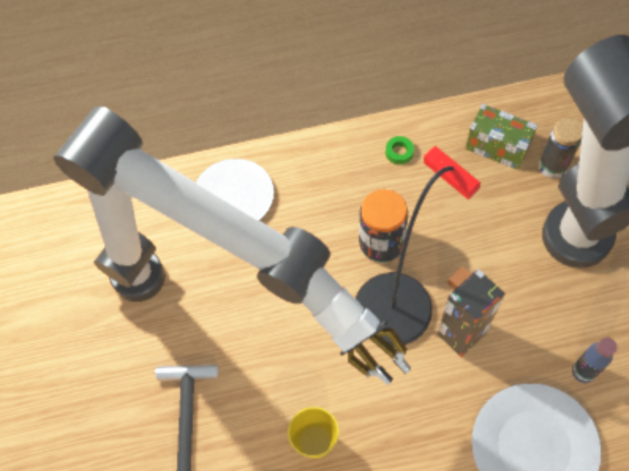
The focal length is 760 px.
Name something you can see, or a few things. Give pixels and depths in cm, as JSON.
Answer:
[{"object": "jar", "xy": [561, 147], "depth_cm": 144.5}, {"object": "plate", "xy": [536, 448], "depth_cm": 129.2}, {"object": "box", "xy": [470, 312], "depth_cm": 121.4}, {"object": "bottle", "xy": [595, 361], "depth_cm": 125.4}]

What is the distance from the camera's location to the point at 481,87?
269.3 centimetres

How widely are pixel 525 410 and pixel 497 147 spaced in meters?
0.526

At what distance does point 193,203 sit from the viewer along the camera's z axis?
1024 millimetres

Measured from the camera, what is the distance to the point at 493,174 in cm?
155.3

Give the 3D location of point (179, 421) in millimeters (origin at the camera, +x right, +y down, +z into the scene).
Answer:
(-238, 327, 1329)

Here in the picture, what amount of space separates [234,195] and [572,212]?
65.4 centimetres

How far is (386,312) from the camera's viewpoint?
4.618 ft

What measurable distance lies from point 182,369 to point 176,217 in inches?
16.93

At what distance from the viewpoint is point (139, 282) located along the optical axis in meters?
1.433

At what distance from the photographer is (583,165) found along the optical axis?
1199 millimetres

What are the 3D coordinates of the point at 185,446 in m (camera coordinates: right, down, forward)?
(-0.224, 0.366, 1.303)

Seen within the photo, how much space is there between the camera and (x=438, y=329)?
1376mm

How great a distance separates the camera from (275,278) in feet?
3.483
